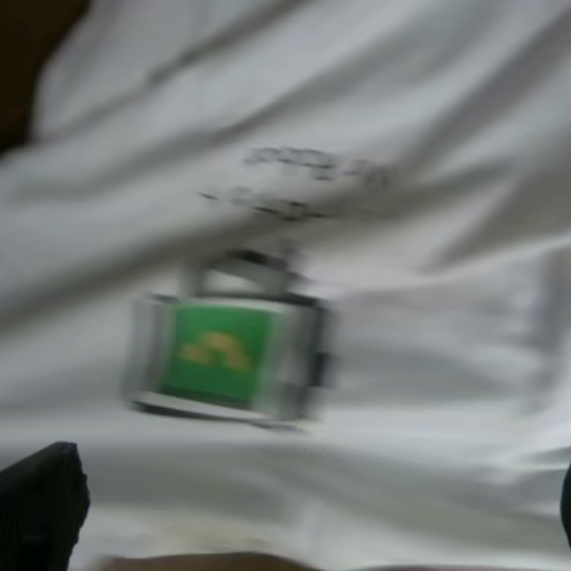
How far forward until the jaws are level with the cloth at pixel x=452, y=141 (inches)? ~8.6 inches.
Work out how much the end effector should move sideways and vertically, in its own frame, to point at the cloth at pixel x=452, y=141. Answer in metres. Right by 0.069 metres, then up by 0.025 metres.
